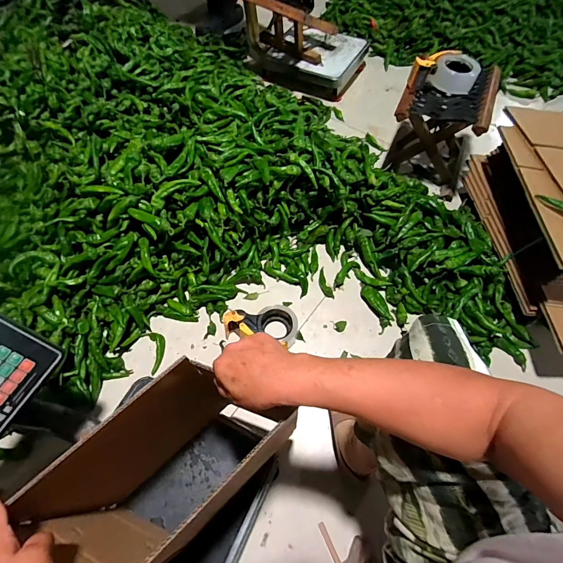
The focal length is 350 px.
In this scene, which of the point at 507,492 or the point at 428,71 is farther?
the point at 428,71

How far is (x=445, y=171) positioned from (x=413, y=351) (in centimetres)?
80.7

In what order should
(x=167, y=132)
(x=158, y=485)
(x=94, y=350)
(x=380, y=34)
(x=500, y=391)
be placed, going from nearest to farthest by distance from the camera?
(x=500, y=391) < (x=158, y=485) < (x=94, y=350) < (x=167, y=132) < (x=380, y=34)

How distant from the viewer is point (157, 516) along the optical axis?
0.61 meters

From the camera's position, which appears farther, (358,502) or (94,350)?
(94,350)

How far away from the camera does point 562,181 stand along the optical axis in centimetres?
75.3

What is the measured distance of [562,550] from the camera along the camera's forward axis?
196 mm

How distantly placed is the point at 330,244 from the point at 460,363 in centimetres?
62.2

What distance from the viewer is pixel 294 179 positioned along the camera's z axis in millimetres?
873

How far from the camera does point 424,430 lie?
312 millimetres

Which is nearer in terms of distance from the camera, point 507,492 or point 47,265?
point 507,492

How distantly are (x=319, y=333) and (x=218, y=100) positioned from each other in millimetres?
688

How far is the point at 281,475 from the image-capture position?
2.364 ft

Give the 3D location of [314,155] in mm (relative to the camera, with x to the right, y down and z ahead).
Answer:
(83, -319, 875)

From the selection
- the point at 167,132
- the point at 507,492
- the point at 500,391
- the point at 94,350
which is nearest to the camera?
the point at 500,391

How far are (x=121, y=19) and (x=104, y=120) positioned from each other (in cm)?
35.2

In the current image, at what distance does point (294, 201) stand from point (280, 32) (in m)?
0.75

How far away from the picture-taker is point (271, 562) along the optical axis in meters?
0.65

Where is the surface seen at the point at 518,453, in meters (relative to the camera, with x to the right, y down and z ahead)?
(0.180, 0.131, 0.264)

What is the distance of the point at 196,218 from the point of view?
32.35 inches

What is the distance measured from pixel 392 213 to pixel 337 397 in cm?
65.6

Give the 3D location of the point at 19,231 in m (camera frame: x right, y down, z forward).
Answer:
(-0.658, -0.125, 0.866)

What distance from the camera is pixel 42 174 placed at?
2.880 feet
